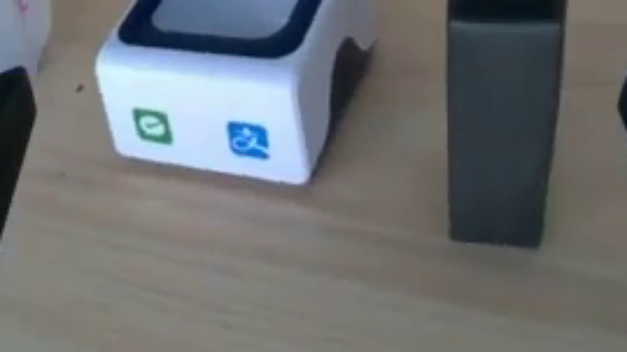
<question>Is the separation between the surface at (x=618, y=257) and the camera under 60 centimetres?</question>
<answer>Yep.</answer>
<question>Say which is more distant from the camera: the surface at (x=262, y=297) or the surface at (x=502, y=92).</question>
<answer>The surface at (x=262, y=297).</answer>
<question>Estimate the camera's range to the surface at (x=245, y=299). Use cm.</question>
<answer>About 29.0 centimetres.</answer>
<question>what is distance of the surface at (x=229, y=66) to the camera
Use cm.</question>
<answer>About 29.7 centimetres.</answer>
